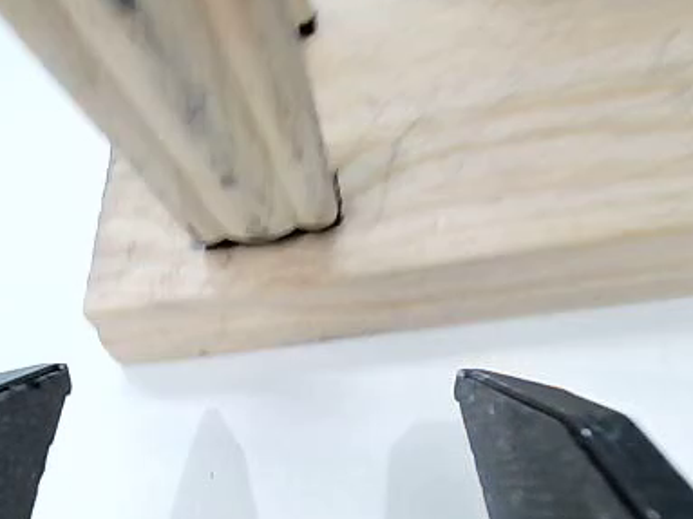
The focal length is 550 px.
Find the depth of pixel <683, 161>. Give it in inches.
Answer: Its depth is about 5.9 in.
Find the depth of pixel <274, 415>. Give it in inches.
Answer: Its depth is about 5.3 in.
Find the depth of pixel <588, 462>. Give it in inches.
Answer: Its depth is about 2.5 in.
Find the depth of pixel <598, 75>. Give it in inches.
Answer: Its depth is about 6.8 in.
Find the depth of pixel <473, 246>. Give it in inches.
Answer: Its depth is about 5.4 in.
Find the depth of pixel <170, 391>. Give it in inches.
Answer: Its depth is about 5.6 in.
